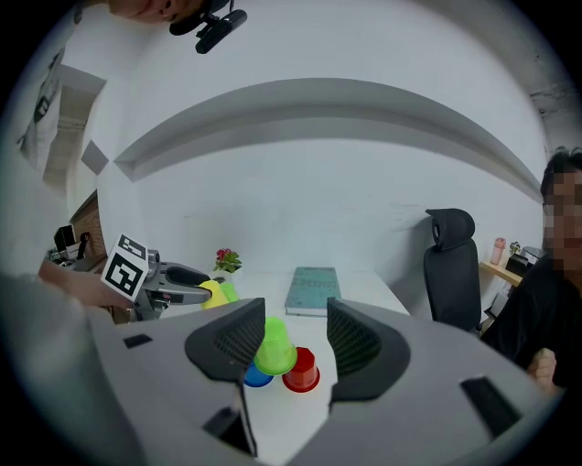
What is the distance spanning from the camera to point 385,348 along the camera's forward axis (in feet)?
0.137

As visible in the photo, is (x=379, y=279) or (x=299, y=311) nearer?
(x=299, y=311)

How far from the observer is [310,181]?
0.521m

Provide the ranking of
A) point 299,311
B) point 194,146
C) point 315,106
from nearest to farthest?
point 299,311 → point 315,106 → point 194,146

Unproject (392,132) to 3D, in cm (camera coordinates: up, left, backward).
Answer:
(42.5, -42.3, -42.5)

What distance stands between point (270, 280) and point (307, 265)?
175 millimetres

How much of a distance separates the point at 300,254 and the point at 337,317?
50.6cm

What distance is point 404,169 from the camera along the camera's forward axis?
0.457 m

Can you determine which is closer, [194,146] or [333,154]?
[333,154]

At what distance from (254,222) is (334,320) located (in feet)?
1.772

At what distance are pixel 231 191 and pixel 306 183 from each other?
31.9cm

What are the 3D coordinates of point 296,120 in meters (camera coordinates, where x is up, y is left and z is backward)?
(0.452, -0.021, -0.466)

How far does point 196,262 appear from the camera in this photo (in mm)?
681

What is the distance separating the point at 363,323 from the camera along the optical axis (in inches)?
2.49

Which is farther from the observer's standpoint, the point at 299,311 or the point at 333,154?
the point at 333,154

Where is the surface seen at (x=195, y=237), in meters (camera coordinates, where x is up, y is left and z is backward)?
(-0.024, 0.497, -0.645)

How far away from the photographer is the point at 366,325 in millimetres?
61

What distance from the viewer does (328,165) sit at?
498mm

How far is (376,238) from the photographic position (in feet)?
1.772

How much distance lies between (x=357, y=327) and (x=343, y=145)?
59.3 centimetres

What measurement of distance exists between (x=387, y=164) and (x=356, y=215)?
256mm

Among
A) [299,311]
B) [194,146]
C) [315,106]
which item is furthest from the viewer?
[194,146]

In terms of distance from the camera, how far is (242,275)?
570 mm
